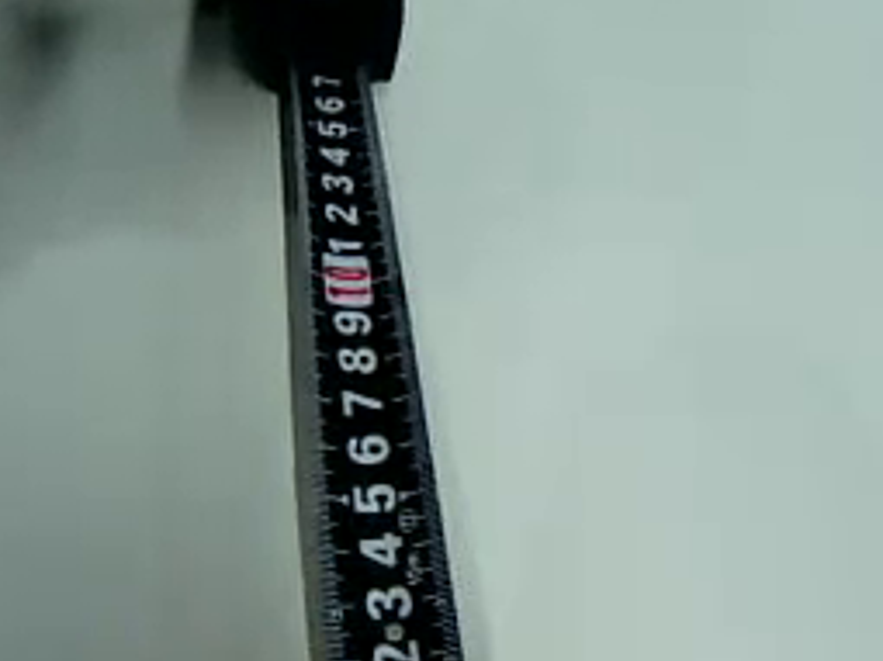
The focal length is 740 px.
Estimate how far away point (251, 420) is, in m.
0.155
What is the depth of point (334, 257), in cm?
15.4
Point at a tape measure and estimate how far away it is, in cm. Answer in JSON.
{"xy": [379, 572], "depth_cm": 12.5}
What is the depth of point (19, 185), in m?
0.192
